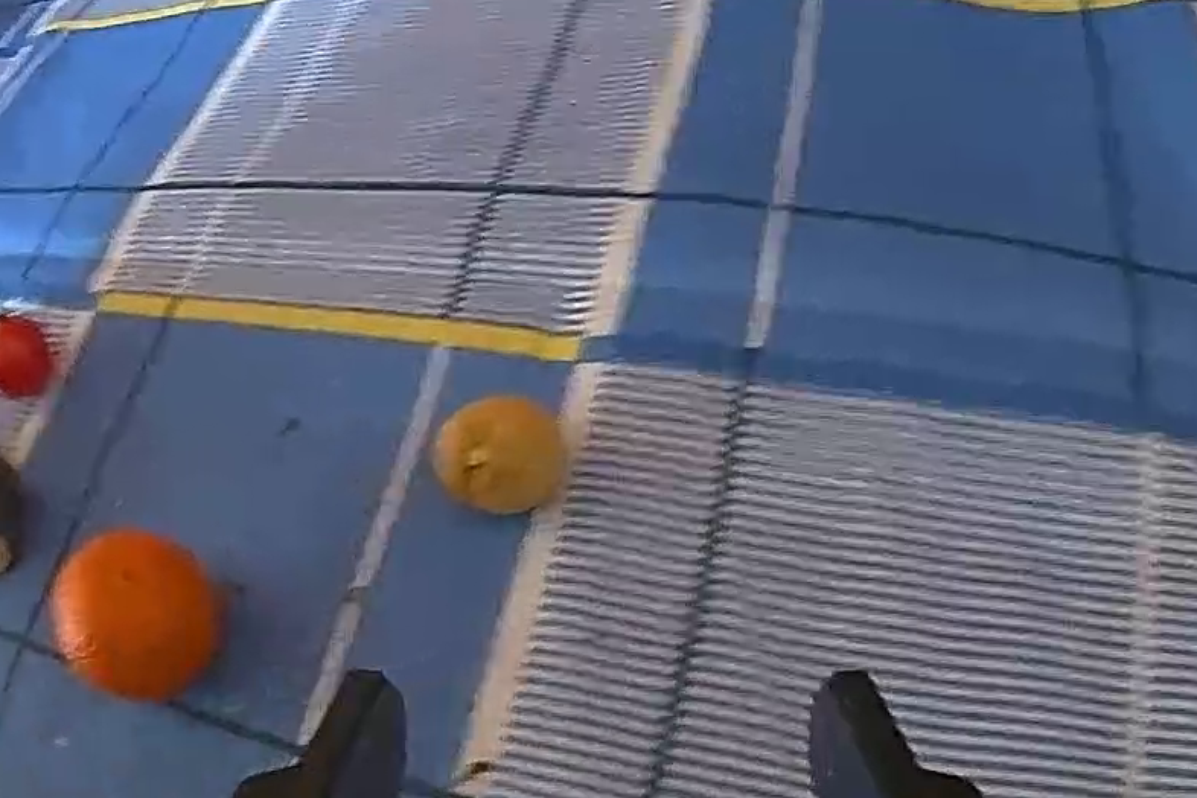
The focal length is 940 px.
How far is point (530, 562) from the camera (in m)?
0.201
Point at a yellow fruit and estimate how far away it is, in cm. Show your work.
Position in the image: (500, 454)
Endpoints: (428, 455), (568, 455)
Size in pixels = 568 - 428 = 140 px
Physical size ≈ 3.0 cm
Depth = focal length × physical size / size in pixels = 940 × 3.0 / 140 = 20.1 cm
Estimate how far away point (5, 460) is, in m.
0.223
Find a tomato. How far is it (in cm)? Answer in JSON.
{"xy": [14, 351], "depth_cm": 24.5}
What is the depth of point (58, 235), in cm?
29.0
